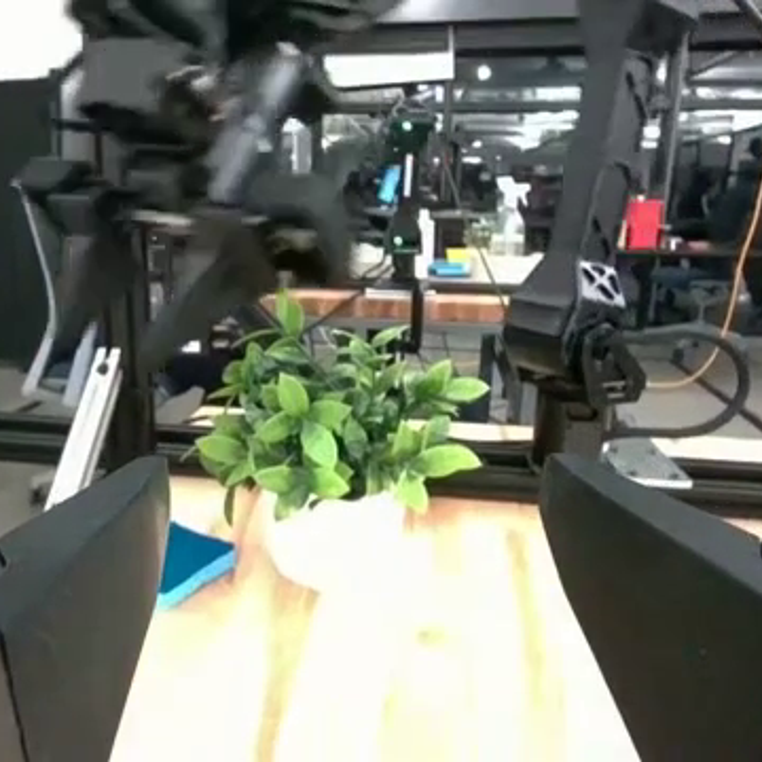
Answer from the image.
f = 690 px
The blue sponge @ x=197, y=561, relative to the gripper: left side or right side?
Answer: To bring the tool in line with the blue sponge @ x=197, y=561, nudge it left.
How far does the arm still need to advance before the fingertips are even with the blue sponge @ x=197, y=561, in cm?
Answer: To be level with the blue sponge @ x=197, y=561, the gripper must still advance 25.6 centimetres.
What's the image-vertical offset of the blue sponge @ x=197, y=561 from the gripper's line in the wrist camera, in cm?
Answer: The up/down move of the end effector in its own frame that lines it up with the blue sponge @ x=197, y=561 is 19.9 centimetres down.
